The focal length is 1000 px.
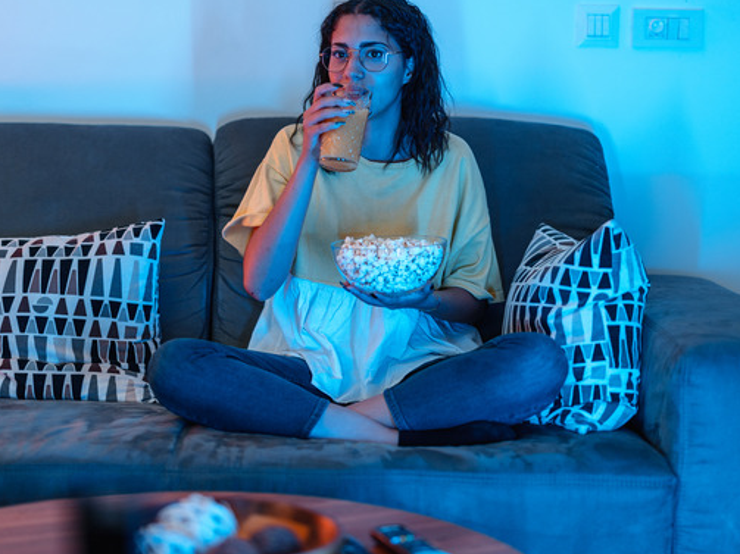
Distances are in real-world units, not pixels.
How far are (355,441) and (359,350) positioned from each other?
0.98ft

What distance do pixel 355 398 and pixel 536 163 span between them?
729 mm

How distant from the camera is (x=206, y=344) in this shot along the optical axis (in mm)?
1677

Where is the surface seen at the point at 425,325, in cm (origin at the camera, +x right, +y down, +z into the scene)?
(11, 9, 195)

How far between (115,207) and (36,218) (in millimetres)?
165

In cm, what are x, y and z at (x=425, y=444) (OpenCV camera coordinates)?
(9, 27, 162)

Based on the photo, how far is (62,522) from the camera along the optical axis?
1065 mm

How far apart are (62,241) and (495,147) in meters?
0.95

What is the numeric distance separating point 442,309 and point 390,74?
0.46 metres

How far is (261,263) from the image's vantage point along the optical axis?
185cm

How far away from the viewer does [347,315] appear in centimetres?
191

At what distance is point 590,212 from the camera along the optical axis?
7.18 ft

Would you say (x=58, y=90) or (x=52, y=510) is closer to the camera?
(x=52, y=510)

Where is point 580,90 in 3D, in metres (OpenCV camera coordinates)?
(0.50, -0.45, 2.42)

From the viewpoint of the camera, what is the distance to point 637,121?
7.98 ft

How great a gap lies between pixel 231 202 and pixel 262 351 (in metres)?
0.43

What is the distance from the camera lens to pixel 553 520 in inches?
58.8

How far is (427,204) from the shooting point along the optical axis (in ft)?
6.47

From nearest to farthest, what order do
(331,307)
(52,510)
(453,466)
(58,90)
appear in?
(52,510), (453,466), (331,307), (58,90)

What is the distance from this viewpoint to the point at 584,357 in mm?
1708

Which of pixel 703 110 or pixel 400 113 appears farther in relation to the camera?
pixel 703 110

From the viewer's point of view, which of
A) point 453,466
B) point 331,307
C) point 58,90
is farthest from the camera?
point 58,90

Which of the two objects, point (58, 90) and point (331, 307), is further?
point (58, 90)
